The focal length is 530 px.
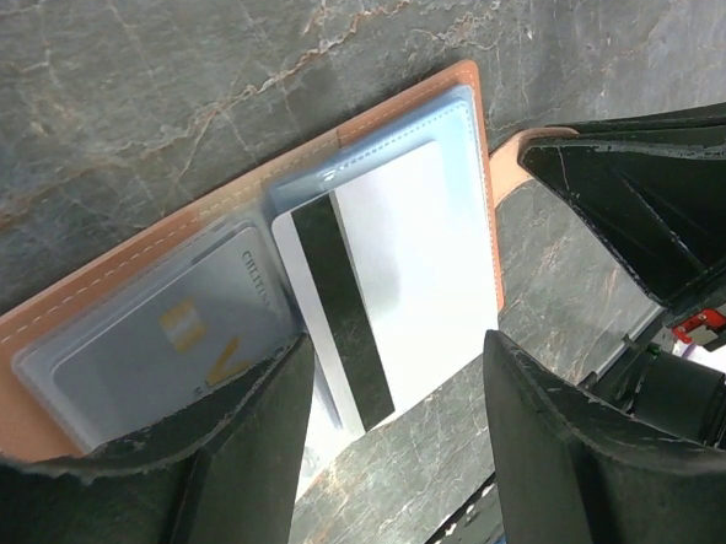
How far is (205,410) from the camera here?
93 mm

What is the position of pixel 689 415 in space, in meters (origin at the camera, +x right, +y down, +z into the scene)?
(0.243, 0.107, 0.375)

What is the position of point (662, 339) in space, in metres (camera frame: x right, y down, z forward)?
(0.254, 0.057, 0.431)

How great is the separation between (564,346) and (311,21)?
251 millimetres

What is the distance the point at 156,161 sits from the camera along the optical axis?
11.5 centimetres

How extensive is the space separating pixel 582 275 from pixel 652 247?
0.12 m

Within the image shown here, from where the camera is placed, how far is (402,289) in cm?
16.8

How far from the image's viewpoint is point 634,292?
384 mm

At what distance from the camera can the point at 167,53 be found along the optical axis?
110mm

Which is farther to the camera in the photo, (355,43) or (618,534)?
(355,43)

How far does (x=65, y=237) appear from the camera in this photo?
0.351 ft

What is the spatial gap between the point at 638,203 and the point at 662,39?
165mm

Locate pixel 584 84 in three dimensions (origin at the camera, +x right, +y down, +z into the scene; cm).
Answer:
(10.1, -8.6, 23.6)

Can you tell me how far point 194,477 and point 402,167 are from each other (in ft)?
0.36

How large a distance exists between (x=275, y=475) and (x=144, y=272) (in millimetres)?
51

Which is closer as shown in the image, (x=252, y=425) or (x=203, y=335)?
(x=252, y=425)

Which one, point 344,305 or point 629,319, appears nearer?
point 344,305

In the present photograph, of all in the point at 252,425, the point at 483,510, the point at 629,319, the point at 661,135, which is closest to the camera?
the point at 252,425

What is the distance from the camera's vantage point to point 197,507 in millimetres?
67

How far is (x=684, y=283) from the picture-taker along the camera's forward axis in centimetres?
18.0

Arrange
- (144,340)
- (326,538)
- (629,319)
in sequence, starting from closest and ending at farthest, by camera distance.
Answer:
(144,340) → (326,538) → (629,319)

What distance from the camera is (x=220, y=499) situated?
2.95 inches

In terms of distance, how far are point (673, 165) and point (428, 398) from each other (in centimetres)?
12.6
